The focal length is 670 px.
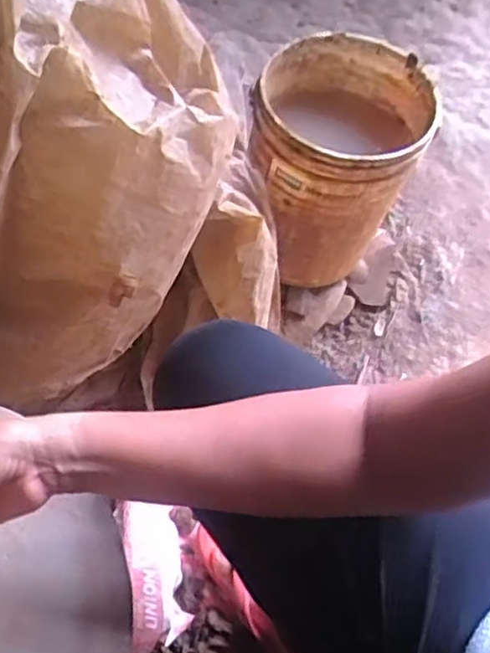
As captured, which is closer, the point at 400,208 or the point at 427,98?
the point at 427,98

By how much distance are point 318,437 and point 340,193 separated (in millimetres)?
351

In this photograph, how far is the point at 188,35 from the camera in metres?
0.62

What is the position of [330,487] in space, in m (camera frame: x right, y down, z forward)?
(0.048, 0.095, 0.389)

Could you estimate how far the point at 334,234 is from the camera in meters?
0.73

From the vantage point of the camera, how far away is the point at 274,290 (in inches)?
26.45

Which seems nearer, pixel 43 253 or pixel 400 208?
pixel 43 253

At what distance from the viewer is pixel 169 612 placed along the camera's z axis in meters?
0.68

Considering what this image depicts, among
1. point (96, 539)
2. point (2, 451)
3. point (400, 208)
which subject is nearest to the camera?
point (2, 451)

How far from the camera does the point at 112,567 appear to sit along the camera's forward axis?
1.549ft

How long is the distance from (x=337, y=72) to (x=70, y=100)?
38.4 cm

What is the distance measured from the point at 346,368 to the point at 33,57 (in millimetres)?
561

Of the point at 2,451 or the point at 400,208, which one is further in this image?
the point at 400,208

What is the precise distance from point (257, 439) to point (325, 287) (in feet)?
1.46

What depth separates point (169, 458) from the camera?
15.45 inches

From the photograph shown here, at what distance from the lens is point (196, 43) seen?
0.64 meters

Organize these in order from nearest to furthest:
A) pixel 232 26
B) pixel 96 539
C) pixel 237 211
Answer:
1. pixel 96 539
2. pixel 237 211
3. pixel 232 26

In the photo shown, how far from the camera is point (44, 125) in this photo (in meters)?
0.46

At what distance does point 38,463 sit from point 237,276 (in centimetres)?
30.9

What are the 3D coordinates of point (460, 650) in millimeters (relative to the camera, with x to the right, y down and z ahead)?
(138, 211, 430)

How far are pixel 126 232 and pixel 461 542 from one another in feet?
1.08

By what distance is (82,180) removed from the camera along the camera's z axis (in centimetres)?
48.0

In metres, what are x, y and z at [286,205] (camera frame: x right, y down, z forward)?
(0.039, -0.120, 0.714)
